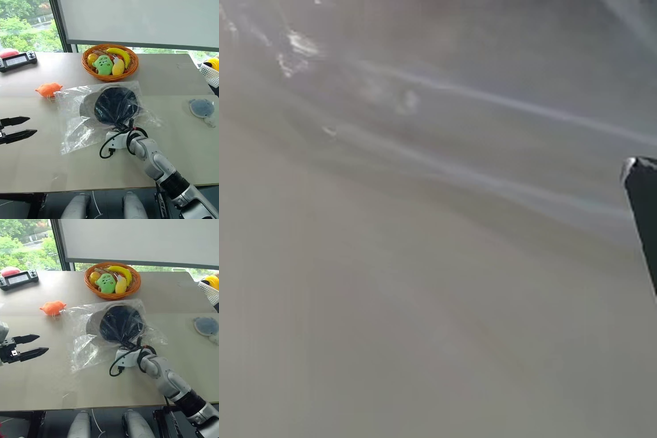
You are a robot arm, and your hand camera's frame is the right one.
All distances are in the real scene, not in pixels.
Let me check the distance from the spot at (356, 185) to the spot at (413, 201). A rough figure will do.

Around 2 centimetres

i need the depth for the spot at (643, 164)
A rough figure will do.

Around 10 centimetres

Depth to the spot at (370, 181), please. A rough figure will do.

Around 21 centimetres

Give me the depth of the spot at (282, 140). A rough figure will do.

Around 21 centimetres

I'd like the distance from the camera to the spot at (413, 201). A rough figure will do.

Around 21 centimetres

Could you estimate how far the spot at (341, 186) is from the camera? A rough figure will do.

Around 21 centimetres

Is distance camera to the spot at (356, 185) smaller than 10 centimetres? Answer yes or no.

No

